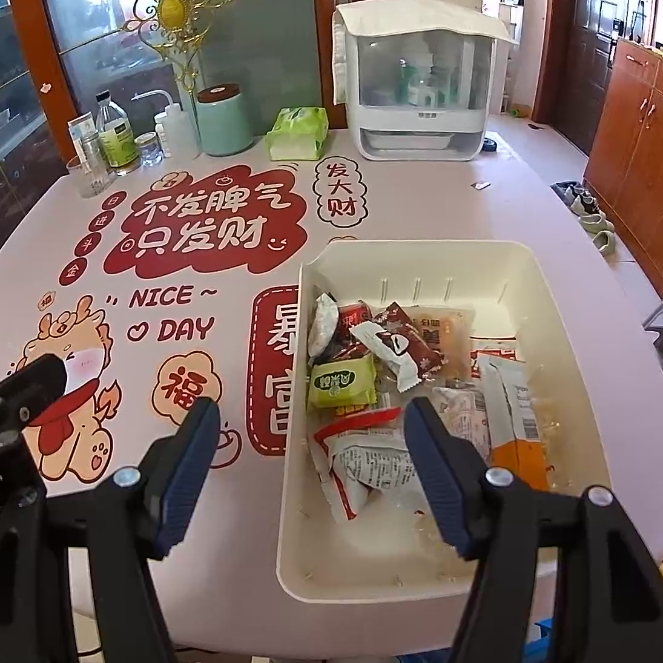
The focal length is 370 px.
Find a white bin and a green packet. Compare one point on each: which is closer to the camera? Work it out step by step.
White bin: pixel (375, 557), depth ≈ 24.9 cm
Green packet: pixel (345, 382), depth ≈ 30.4 cm
Depths: 24.9 < 30.4
Closer: white bin
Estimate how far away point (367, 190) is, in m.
0.577
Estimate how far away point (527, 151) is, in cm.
213.1
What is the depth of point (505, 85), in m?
2.499
